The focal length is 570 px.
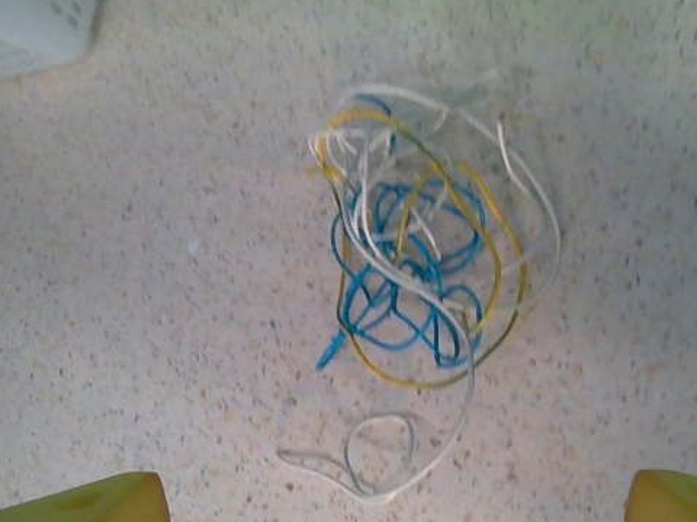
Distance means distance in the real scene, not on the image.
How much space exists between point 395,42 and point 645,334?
177 mm

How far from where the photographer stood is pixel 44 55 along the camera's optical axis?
397 mm

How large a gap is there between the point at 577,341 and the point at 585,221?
4.6 cm

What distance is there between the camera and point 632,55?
0.711 feet

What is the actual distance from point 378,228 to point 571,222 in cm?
7.9

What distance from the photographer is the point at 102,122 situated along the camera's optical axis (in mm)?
385

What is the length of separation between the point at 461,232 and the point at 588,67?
0.083 meters

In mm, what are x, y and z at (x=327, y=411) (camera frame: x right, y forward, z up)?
(-9, 245, -65)

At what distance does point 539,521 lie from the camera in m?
0.190

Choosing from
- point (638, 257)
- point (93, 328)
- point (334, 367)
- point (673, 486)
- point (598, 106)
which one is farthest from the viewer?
point (93, 328)

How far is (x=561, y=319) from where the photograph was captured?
0.205 metres

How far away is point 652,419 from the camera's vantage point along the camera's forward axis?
18.1cm

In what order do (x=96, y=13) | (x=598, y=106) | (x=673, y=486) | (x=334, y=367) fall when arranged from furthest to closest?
(x=96, y=13) → (x=334, y=367) → (x=598, y=106) → (x=673, y=486)

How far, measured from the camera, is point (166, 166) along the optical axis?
0.341 meters

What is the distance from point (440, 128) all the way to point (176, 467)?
20.5 centimetres

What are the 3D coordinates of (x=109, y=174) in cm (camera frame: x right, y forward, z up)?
(-14.8, 36.7, 5.3)

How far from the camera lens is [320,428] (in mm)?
244

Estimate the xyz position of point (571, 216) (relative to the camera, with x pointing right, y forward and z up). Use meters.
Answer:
(0.085, 0.213, 0.017)

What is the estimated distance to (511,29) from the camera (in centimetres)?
24.7

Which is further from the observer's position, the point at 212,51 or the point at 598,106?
the point at 212,51

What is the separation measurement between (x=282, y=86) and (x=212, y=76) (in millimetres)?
55

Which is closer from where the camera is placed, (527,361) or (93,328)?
(527,361)

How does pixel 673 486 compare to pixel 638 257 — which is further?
pixel 638 257
